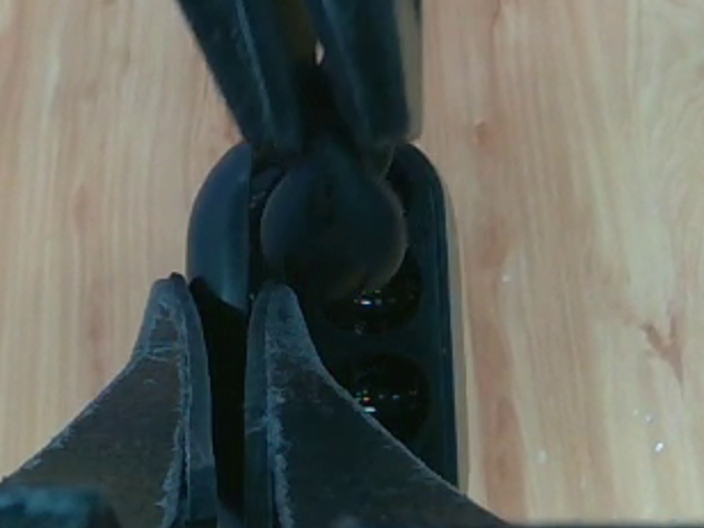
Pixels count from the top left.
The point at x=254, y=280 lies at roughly 14.0 cm from the camera.
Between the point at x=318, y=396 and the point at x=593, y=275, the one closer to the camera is the point at x=318, y=396.
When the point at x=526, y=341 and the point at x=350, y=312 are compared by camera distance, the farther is the point at x=526, y=341.
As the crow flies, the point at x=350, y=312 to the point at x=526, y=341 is 25.2 cm.
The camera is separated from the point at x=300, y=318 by 12.8 cm.
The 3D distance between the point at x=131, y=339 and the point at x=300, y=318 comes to 32.7 cm.
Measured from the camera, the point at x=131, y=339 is 44.0 cm away.
